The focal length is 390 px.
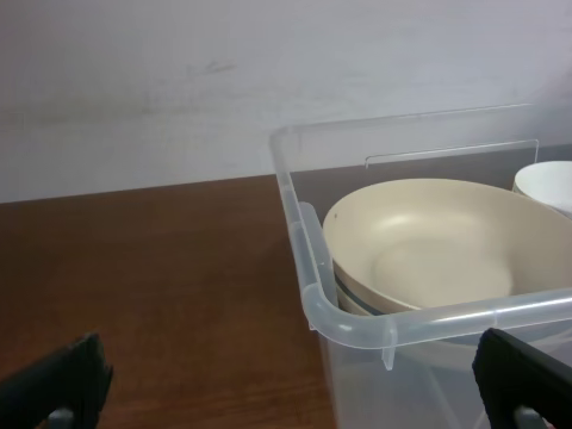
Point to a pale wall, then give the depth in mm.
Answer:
(151,84), 556 mm

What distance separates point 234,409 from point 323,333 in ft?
0.431

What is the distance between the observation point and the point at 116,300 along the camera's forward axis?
38.2 cm

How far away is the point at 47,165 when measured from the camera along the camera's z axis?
1.958ft

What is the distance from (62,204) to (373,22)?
0.529 meters

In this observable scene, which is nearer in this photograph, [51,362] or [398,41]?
[51,362]

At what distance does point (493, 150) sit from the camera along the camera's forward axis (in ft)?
1.344

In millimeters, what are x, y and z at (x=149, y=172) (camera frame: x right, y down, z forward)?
(-214, -67, 614)

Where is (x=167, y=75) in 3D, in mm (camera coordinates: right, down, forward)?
(-168, -197, 553)

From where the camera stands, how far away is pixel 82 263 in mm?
443

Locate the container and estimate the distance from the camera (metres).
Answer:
[449,316], 0.179 metres

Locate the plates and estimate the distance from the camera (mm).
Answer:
[461,244], 367 mm

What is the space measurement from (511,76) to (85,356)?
68.4 cm

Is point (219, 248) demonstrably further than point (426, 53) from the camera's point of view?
No

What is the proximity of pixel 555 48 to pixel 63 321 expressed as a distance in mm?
742

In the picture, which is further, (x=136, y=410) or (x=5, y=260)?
(x=5, y=260)

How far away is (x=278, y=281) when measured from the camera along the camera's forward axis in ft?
1.275

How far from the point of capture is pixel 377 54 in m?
0.560

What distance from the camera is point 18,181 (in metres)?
0.605

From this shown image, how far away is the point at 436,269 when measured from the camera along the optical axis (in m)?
0.342
